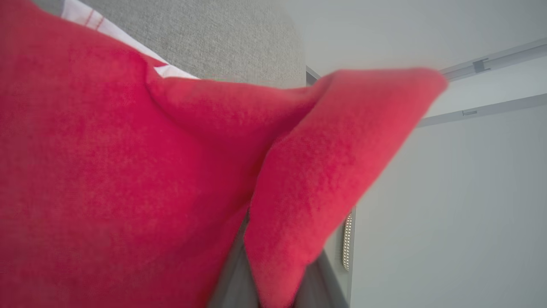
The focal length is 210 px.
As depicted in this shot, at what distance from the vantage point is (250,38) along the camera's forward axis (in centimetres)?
20.7

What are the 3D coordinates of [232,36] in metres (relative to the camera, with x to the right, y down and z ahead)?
(-0.038, -0.125, 0.193)

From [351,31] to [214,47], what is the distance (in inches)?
19.13

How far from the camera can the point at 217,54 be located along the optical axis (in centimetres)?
18.0

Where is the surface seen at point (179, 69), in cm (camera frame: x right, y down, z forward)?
(-6.9, -7.5, 15.4)

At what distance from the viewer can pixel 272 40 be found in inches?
8.93

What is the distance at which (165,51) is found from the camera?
0.152 metres

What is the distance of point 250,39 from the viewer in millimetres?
206

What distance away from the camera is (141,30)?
143 millimetres

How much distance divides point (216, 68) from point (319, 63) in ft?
1.769

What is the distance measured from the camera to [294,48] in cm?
24.9

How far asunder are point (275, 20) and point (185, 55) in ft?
0.423

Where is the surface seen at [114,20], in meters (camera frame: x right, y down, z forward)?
(-0.104, -0.099, 0.133)

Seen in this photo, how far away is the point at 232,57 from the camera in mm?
190

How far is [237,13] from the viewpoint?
200 millimetres
